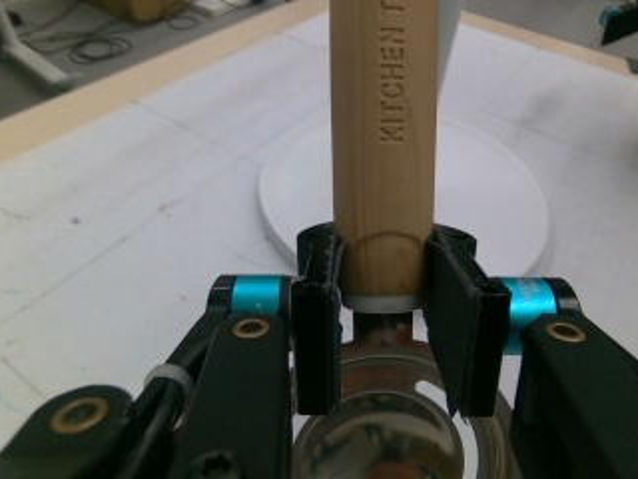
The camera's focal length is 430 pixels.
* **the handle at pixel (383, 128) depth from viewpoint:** 9 centimeters
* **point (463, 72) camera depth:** 47 centimeters
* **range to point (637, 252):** 29 centimeters
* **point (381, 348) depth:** 9 centimeters
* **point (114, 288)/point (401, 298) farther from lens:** point (114, 288)
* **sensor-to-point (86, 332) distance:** 24 centimeters
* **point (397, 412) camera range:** 9 centimeters
